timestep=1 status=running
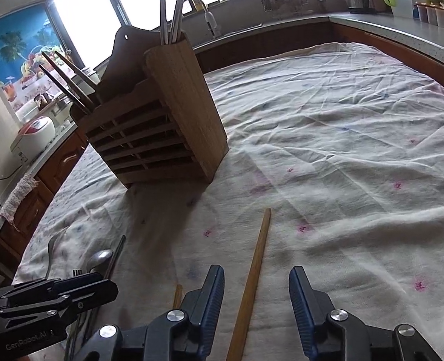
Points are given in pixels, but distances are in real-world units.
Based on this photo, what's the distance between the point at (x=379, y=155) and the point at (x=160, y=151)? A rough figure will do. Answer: Roughly 21 cm
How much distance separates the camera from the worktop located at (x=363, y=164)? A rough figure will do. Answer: Roughly 17 cm
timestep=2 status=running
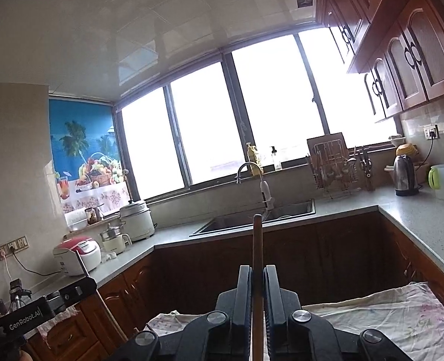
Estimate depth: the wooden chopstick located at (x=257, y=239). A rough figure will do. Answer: Roughly 13 cm
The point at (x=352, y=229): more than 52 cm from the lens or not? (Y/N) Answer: Y
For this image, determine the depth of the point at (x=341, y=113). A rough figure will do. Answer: Roughly 169 cm
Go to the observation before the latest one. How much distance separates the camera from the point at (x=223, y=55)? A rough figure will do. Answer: Roughly 113 cm
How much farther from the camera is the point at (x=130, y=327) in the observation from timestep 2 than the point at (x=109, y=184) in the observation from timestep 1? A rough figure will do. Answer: 76 cm
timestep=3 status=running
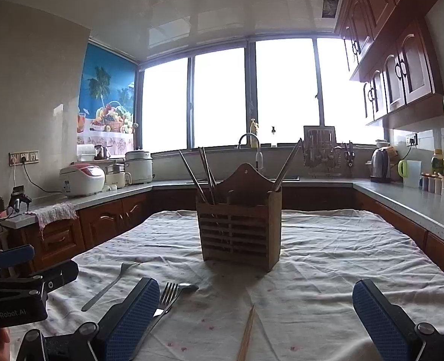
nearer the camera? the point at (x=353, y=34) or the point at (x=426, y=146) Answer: The point at (x=426, y=146)
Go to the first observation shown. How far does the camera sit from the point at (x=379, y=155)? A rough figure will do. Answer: Roughly 17 cm
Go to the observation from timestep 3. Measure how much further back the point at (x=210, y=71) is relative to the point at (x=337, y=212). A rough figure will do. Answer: Roughly 168 cm
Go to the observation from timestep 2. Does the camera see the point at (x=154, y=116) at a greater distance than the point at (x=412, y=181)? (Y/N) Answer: Y
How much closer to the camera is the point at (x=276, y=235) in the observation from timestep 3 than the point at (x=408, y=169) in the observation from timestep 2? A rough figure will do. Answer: 54 cm
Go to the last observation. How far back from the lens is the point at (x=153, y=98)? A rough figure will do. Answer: Roughly 257 cm
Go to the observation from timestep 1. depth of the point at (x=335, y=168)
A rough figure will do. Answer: Roughly 18 cm
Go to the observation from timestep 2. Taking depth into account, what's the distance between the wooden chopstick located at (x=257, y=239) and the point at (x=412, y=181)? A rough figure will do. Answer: Roughly 127 cm
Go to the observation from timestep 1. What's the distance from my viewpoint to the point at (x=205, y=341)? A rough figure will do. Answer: Roughly 6 cm
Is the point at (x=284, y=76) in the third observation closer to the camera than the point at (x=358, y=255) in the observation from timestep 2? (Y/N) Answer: N
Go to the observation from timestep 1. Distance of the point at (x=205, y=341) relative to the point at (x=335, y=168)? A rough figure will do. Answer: Roughly 17 cm
